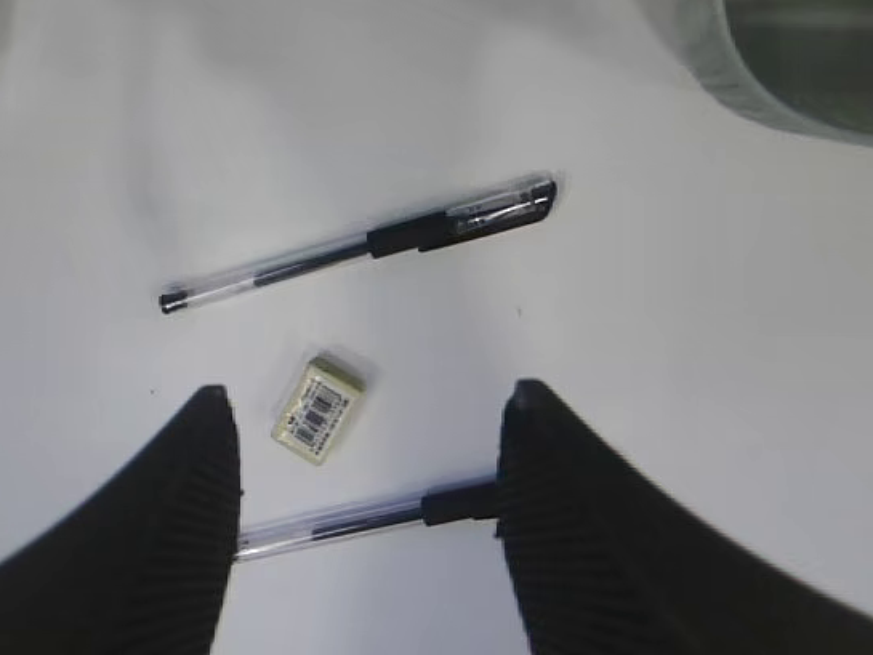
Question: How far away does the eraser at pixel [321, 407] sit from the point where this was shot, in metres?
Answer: 0.283 m

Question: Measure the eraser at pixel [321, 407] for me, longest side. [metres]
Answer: 0.035 m

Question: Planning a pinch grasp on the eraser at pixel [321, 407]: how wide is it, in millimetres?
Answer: 22 mm

